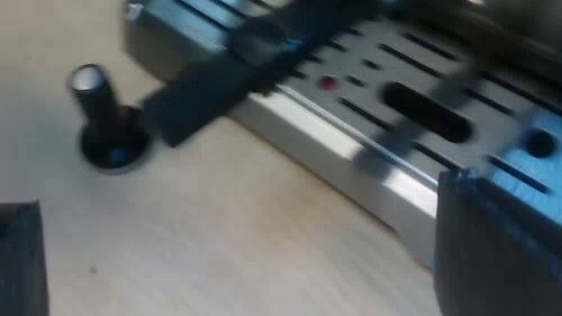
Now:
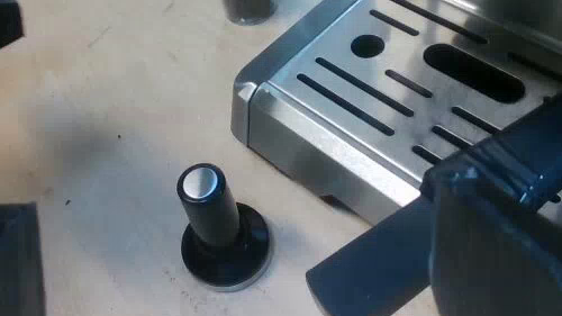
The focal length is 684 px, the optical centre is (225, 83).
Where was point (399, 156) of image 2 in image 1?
hidden
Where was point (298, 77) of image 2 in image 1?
[173, 0]
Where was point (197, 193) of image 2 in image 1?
[84, 86]
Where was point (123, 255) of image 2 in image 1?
[29, 152]
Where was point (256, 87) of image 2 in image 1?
[139, 9]
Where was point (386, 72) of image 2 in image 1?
out of view
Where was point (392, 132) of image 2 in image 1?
hidden
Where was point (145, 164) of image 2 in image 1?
[50, 81]
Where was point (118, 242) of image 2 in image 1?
[25, 141]
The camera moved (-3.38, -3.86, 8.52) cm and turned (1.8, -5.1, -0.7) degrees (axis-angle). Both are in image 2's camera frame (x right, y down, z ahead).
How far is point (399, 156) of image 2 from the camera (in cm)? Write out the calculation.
Same point in image 1: hidden, so can't triangulate
Depth ≈ 34.0 cm
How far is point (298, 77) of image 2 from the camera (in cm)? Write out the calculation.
Same point in image 1: (173, 0)
Lens distortion: small
Without the rotation = (173, 0) rotated by (-1.8, 5.1, 0.7) degrees = (235, 22)
Disparity in x = 235 - 298 = -63 px
Pixels from centre = 235 - 225 = 10 px
Depth = (focal length × move right - pixels from centre × move ahead) / disparity = (684 × (-3.38) - 10 × 8.52) / (-63) = (-2311.92 - 85.2) / (-63) = -2397.12 / (-63) = 38.0 cm
